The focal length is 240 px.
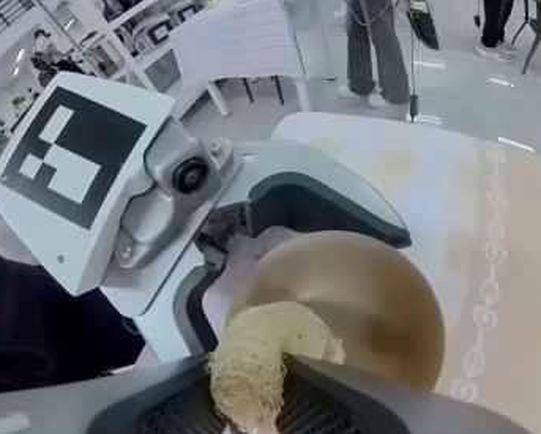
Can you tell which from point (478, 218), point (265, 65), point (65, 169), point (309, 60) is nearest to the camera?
point (65, 169)

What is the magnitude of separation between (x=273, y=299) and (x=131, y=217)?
0.103 meters

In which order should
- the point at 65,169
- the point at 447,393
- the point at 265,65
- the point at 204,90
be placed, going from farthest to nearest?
the point at 204,90 → the point at 265,65 → the point at 447,393 → the point at 65,169

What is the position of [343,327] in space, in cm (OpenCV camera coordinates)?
(5.0, 7.4, 14.7)

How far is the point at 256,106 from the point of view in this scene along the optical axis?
171.1cm

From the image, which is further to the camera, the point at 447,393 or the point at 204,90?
the point at 204,90

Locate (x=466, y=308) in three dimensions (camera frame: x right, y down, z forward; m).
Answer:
(0.138, 0.061, 0.133)

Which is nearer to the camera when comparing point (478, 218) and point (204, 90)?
point (478, 218)

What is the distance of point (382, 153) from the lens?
22.3cm

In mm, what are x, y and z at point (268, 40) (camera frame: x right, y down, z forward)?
(1, -911, 1088)

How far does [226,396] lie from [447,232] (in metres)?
0.190

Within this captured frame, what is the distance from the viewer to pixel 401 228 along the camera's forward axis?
0.394 feet

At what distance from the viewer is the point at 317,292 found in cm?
16.0

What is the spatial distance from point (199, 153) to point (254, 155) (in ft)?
0.136

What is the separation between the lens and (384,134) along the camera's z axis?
0.234m

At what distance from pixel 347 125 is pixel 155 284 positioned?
25.0 centimetres

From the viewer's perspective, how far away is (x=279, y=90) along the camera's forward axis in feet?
5.309

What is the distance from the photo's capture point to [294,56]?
3.624 feet

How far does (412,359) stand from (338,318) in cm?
5.6

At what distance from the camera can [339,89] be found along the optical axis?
5.144 ft

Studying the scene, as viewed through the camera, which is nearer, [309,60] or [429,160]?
[429,160]

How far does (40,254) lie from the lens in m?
0.070

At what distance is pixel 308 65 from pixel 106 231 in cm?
199.1
